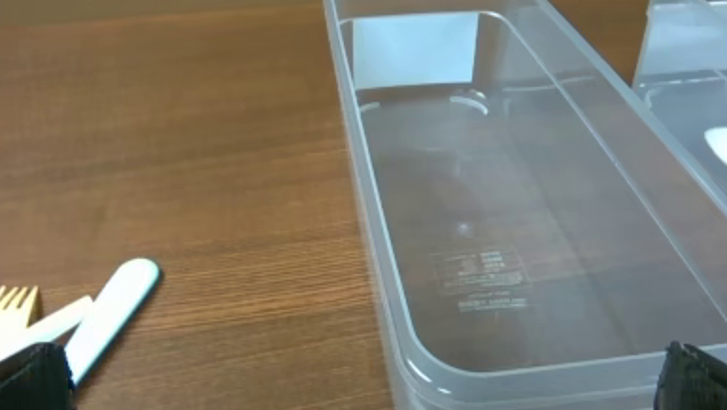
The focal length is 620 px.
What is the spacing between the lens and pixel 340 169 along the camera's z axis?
394 millimetres

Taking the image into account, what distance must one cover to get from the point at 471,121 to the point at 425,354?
0.281 metres

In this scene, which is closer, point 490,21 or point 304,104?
point 490,21

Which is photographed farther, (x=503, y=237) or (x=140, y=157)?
(x=140, y=157)

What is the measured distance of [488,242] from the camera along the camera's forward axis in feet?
1.128

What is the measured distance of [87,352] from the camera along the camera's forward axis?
0.287 m

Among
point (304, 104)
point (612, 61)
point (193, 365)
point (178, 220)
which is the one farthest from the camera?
point (612, 61)

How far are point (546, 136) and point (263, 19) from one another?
1.019 ft

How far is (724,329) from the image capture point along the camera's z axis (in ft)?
0.748

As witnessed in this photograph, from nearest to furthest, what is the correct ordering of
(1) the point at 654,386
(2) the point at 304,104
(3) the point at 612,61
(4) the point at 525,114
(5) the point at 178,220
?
(1) the point at 654,386
(5) the point at 178,220
(4) the point at 525,114
(2) the point at 304,104
(3) the point at 612,61

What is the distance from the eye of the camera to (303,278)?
0.325m

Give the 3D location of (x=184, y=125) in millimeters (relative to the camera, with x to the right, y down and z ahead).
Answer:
(-128, -57, 435)

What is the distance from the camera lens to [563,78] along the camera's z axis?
33.9 cm

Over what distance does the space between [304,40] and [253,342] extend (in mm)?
315

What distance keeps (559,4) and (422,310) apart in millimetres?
406

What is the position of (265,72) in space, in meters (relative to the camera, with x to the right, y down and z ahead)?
(-0.080, -0.107, 0.491)

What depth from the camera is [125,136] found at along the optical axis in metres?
0.426

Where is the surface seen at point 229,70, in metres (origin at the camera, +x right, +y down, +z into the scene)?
(-0.109, -0.110, 0.494)

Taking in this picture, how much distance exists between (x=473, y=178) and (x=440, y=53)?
105 millimetres

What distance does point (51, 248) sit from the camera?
1.127ft

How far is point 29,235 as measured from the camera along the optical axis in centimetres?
35.2

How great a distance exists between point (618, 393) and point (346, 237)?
196 mm

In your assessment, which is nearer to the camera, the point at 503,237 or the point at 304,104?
the point at 503,237
